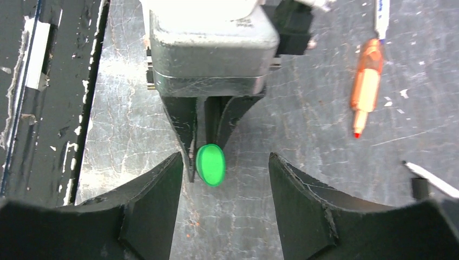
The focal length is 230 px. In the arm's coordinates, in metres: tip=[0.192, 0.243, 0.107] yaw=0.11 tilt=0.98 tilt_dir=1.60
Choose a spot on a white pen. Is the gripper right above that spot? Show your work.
White pen: pixel (432, 178)
Going straight down, the gripper lands at: (225, 157)
Offset right in the image ≈ 0.250 m
Offset up in the image ≈ -0.028 m
Image right, in the arm's axes = (cos(yaw), sin(yaw)) = (cos(0.11), sin(0.11)) = (0.994, 0.110)
Image up, in the arm's axes = (-sin(yaw), cos(yaw)) = (-0.110, 0.994)
Move = offset right * image right + offset up * image up = 0.250 * (0.994, 0.110) + (-0.028) * (-0.110, 0.994) = (0.252, 0.000) m
Goal = tip + move = (0.192, 0.243) + (0.252, 0.000) = (0.444, 0.243) m
Length of the move = sqrt(0.252^2 + 0.000^2) = 0.252 m
Lined up (within 0.02 m)? 0.252 >= 0.02, so no
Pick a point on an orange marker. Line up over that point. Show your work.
Orange marker: pixel (364, 97)
Going straight down, the gripper lands at: (225, 157)
Offset right in the image ≈ 0.165 m
Offset up in the image ≈ 0.063 m
Image right, in the arm's axes = (cos(yaw), sin(yaw)) = (cos(0.11), sin(0.11)) = (0.994, 0.110)
Image up, in the arm's axes = (-sin(yaw), cos(yaw)) = (-0.110, 0.994)
Move = offset right * image right + offset up * image up = 0.165 * (0.994, 0.110) + 0.063 * (-0.110, 0.994) = (0.157, 0.081) m
Goal = tip + move = (0.192, 0.243) + (0.157, 0.081) = (0.349, 0.324) m
Length of the move = sqrt(0.157^2 + 0.081^2) = 0.177 m
Lined up already (within 0.02 m)? 0.177 >= 0.02, so no
